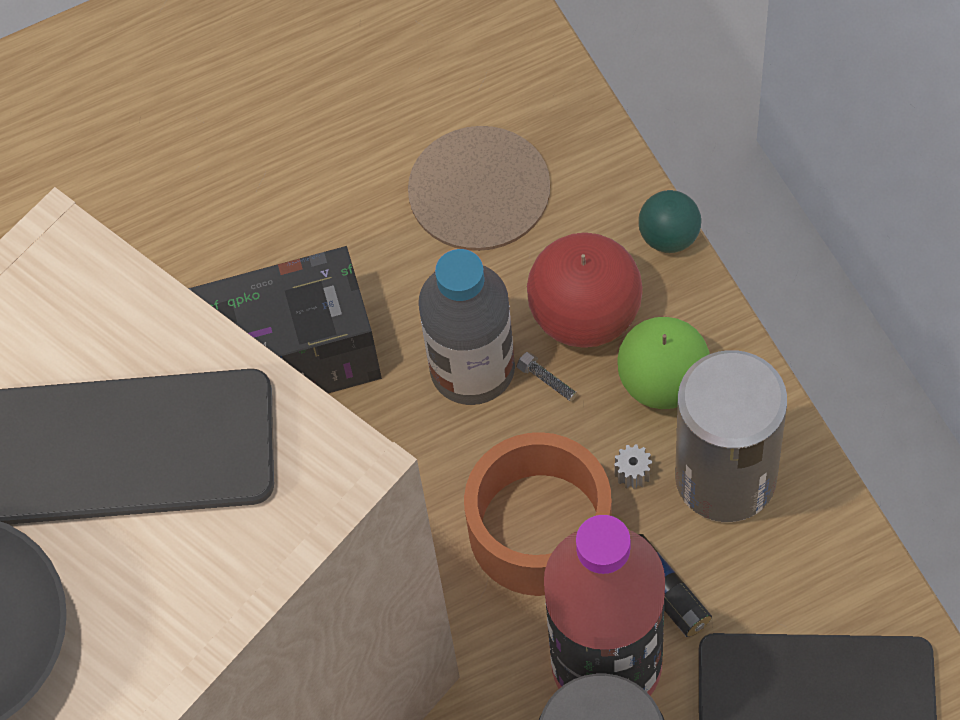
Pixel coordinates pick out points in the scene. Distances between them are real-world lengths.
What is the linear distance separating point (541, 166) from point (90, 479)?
0.553 m

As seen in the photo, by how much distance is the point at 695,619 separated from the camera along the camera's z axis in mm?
1462

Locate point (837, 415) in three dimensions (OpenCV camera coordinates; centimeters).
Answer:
(34.7, 5.4, 227.7)

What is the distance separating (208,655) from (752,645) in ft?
1.456

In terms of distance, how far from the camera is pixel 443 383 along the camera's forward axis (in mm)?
1548

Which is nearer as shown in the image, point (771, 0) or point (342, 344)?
point (342, 344)

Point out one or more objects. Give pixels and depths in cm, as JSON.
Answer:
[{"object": "coaster", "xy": [479, 188], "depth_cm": 163.5}, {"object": "bottle", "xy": [467, 329], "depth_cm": 147.6}]

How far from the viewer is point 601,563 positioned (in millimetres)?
1291

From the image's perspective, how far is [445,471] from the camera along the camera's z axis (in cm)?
154.2

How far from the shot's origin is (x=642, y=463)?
1517mm

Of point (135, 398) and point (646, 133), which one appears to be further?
point (646, 133)

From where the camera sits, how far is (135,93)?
1693mm

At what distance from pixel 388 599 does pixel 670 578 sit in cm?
26.2

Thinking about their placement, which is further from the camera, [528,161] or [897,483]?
[897,483]

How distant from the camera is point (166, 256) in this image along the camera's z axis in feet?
5.344

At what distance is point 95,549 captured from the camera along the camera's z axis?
1.173 metres

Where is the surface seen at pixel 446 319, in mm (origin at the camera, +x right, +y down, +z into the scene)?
(-21, -25, 1475)
